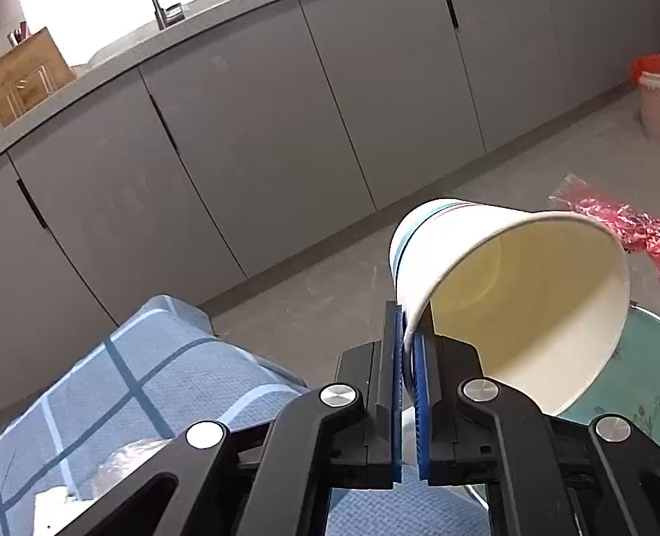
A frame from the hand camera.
By my estimate, the surface at (46,145) is 34.6 inches from the camera.
Measured from the camera, the surface at (588,198) is 8.4 inches away.
distance from the surface at (588,198) to the surface at (247,207) is roughly 39.1 inches
